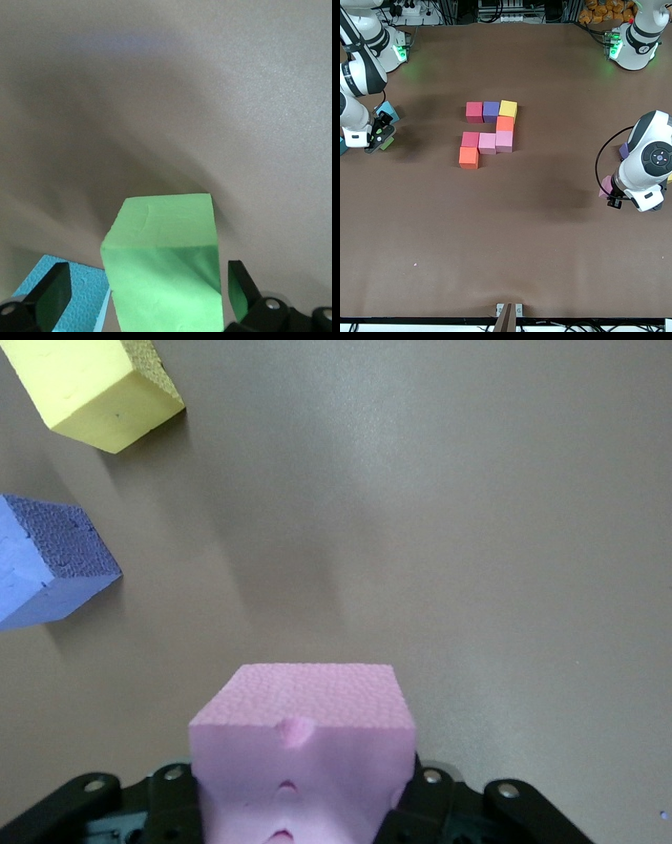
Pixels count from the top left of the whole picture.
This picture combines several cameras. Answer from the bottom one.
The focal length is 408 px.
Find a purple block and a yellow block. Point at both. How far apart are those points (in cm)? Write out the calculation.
Purple block: pixel (47, 559), depth: about 23.7 cm
Yellow block: pixel (101, 387), depth: about 22.1 cm
Offset in the image plane: about 10.1 cm
Depth offset = 23.7 - 22.1 = 1.6 cm
Distance = sqrt(offset in the image plane^2 + depth offset^2) = sqrt(10.1^2 + 1.6^2) = 10.2 cm
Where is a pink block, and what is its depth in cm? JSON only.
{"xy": [303, 738], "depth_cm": 9.9}
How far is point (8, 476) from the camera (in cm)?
29.4
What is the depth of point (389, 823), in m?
0.081
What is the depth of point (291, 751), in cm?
9.9
